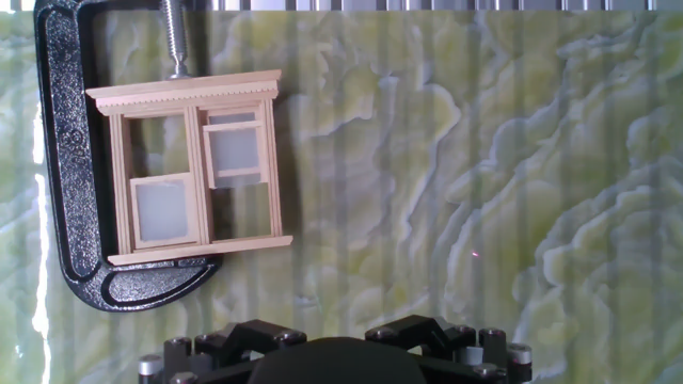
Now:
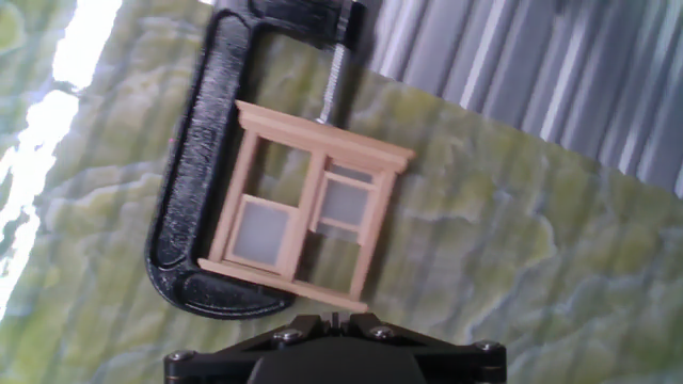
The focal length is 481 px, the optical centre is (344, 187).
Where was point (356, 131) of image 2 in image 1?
[219, 74]
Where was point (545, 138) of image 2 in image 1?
[410, 8]
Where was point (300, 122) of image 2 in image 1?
[154, 85]
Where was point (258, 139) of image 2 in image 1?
[125, 120]
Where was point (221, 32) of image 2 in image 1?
[47, 32]
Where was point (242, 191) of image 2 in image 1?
[128, 177]
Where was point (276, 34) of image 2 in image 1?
[107, 12]
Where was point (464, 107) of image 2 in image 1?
[320, 9]
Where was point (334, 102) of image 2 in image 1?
[184, 54]
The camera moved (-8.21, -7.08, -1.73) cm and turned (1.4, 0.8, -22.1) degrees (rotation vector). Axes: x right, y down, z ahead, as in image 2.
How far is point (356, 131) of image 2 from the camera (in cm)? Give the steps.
In image 1: (219, 74)
Lens distortion: small
Without the rotation = (219, 74) rotated by (-1.4, -0.8, 22.1) degrees = (262, 46)
Parallax in x = 262 - 356 = -94 px
Pixels from centre = 262 - 344 = -82 px
Depth = (focal length * move right - pixels from centre * move ahead) / parallax = (481 * (-8.21) - (-82) * (-1.73)) / (-94) = (-3949.01 - 141.86) / (-94) = -4090.87 / (-94) = 43.5 cm
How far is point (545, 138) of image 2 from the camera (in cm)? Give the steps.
In image 1: (410, 8)
Lens distortion: small
Without the rotation = (410, 8) rotated by (-1.4, -0.8, 22.1) degrees = (462, 58)
Parallax in x = 462 - 545 = -83 px
Pixels from centre = 462 - 344 = 118 px
Depth = (focal length * move right - pixels from centre * move ahead) / parallax = (481 * (-8.21) - 118 * (-1.73)) / (-83) = (-3949.01 - (-204.14)) / (-83) = -3744.87 / (-83) = 45.1 cm
